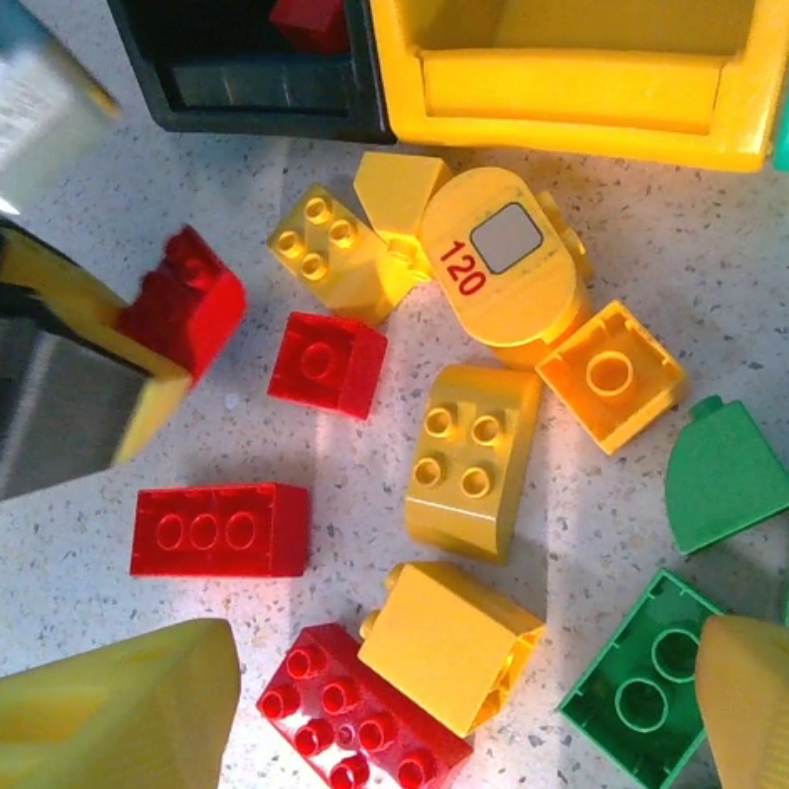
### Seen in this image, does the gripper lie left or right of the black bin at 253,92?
right

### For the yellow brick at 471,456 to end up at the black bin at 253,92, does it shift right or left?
left

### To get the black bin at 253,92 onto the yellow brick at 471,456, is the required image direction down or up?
down

